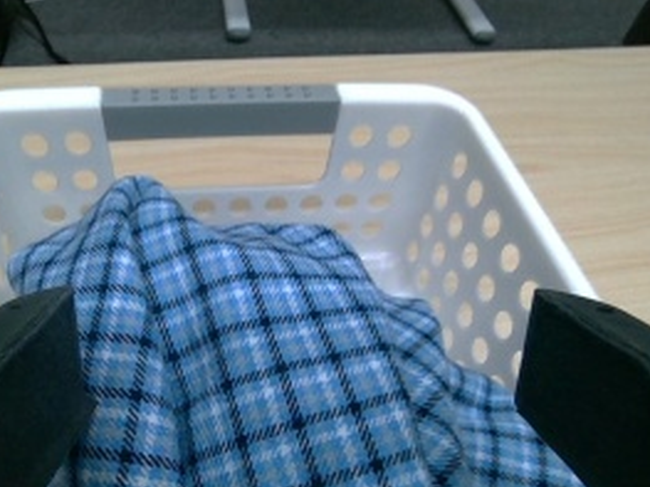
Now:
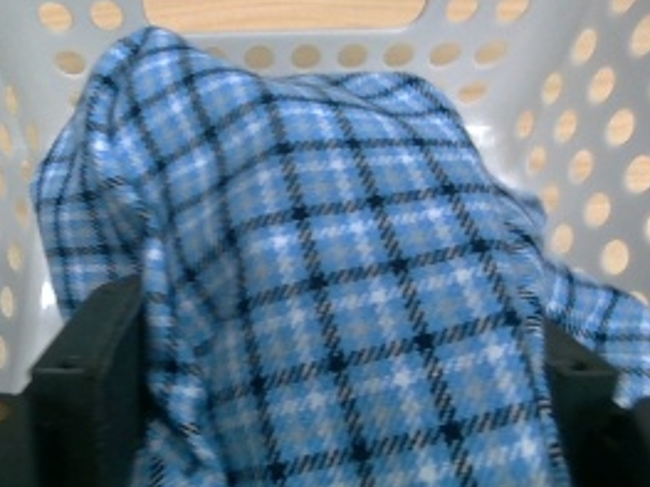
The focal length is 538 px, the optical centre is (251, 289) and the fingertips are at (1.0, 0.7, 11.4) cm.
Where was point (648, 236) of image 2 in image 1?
[496, 334]
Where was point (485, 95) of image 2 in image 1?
[381, 229]
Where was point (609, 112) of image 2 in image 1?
[462, 244]
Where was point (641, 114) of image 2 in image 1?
[480, 246]
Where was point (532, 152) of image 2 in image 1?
[420, 271]
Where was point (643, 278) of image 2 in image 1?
[498, 365]
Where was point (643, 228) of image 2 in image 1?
[493, 328]
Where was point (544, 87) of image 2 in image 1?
[422, 224]
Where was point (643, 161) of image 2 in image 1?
[486, 279]
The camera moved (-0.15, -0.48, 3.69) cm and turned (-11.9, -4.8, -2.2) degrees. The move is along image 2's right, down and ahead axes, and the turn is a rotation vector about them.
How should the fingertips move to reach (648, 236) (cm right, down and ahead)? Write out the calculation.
Match in image 1: (496, 334)
Lens distortion: small
With the camera's turn undone = (496, 334) rotated by (11.9, 4.8, 2.2) degrees = (554, 232)
Shift in x = 554 - 648 = -94 px
Pixels from centre = 554 - 251 = 303 px
Depth = (focal length * move right - pixels from centre * move ahead) / shift = (538 * (-0.15) - 303 * 3.69) / (-94) = (-80.7 - 1118.07) / (-94) = -1198.77 / (-94) = 12.8 cm
Right of the camera ≈ 9.6 cm
Down from the camera ≈ -1.3 cm
Offset = (right, down, depth) - fingertips = (9.6, -1.3, 12.8) - (1.0, 0.7, 11.4) = (8.6, -2.0, 1.4) cm
Between the fingers? no
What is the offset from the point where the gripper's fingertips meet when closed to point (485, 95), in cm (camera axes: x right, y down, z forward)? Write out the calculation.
Match in image 1: (381, 229)
Lens distortion: small
With the camera's turn undone = (381, 229) rotated by (11.9, 4.8, 2.2) degrees = (442, 115)
Shift in x = 442 - 485 = -43 px
Pixels from centre = 442 - 251 = 191 px
Depth = (focal length * move right - pixels from centre * move ahead) / shift = (538 * (-0.15) - 191 * 3.69) / (-43) = (-80.7 - 704.79) / (-43) = -785.49 / (-43) = 18.3 cm
Right of the camera = (x - centre x) * depth / focal length = (485 - 251) * 18.3 / 538 = 8.0 cm
Down from the camera = (y - centre y) * depth / focal length = (95 - 289) * 18.3 / 538 = -6.6 cm
Offset = (right, down, depth) - fingertips = (8.0, -6.6, 18.3) - (1.0, 0.7, 11.4) = (7.0, -7.3, 6.9) cm
Between the fingers? no
